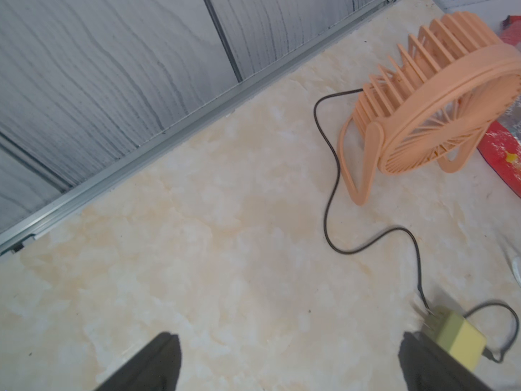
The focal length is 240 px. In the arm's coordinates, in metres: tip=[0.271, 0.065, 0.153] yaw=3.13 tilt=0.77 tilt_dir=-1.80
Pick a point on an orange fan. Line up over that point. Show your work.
Orange fan: at (444, 98)
Spot straight below the gripper: (250, 295)
Gap right in the image ~ 0.117 m
Gap up in the image ~ 0.125 m
Image right, in the arm's axes = (cos(yaw), sin(yaw)) = (cos(3.13), sin(3.13)) = (-1.000, 0.012)
Image up, in the arm's axes = (-sin(yaw), cos(yaw)) = (-0.012, -1.000)
Move = gap right * image right + gap up * image up = 0.117 * (-1.000, 0.012) + 0.125 * (-0.012, -1.000) = (-0.119, -0.124) m
Target = tip + move = (0.271, 0.065) + (-0.119, -0.124) = (0.152, -0.059) m
Length of the move = sqrt((-0.119)**2 + (-0.124)**2) = 0.172 m
Lined up before moving (within 0.02 m)? 0.172 >= 0.02, so no
